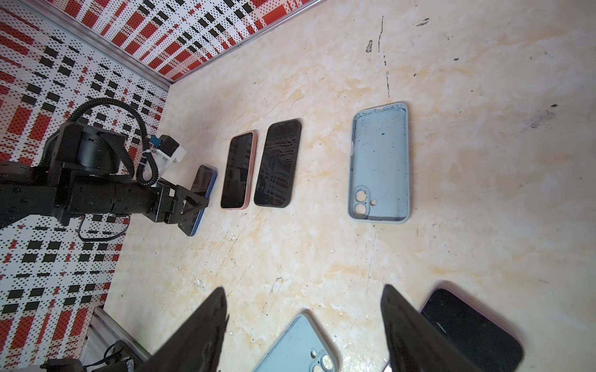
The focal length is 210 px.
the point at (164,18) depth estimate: 57.4 cm.
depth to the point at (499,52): 23.7 cm.
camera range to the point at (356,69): 33.7 cm.
